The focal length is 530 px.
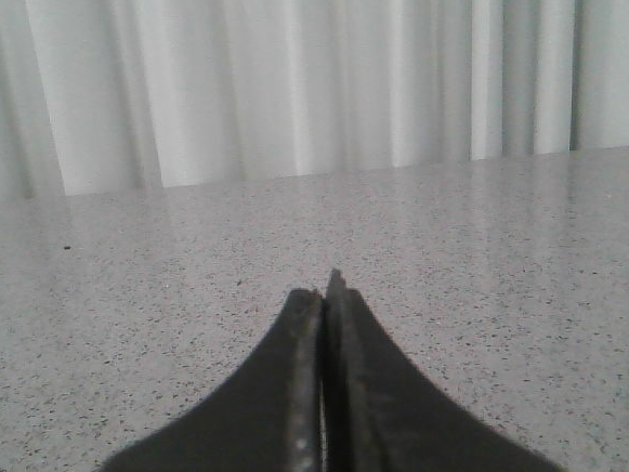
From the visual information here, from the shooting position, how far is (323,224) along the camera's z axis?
515 mm

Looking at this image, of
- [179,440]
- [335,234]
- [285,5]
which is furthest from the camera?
[285,5]

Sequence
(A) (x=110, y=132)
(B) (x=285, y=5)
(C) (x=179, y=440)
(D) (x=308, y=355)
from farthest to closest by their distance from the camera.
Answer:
(A) (x=110, y=132), (B) (x=285, y=5), (D) (x=308, y=355), (C) (x=179, y=440)

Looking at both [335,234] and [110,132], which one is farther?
[110,132]

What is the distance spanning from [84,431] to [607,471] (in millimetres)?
231

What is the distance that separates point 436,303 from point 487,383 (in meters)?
0.09

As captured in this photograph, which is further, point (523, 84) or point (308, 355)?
point (523, 84)

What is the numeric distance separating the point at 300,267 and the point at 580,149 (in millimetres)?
480

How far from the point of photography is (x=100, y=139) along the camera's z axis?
69.3cm

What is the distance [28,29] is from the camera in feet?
2.10

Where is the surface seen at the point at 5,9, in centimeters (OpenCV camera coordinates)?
(-37.2, -27.4, 64.0)

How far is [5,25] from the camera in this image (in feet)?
2.13

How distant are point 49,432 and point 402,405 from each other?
25.2 centimetres

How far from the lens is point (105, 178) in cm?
71.1

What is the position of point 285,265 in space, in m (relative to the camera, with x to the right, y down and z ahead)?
(-0.023, 0.024, 0.428)

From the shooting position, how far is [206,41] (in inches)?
25.68

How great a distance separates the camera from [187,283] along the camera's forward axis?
41.5cm

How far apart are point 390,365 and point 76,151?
698 millimetres

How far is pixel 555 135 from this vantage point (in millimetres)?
708

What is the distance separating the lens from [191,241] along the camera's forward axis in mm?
505

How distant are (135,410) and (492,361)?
0.18 meters

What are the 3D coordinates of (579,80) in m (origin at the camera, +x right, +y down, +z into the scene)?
(0.360, -0.211, 0.707)

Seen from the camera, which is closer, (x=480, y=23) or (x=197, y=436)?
(x=197, y=436)
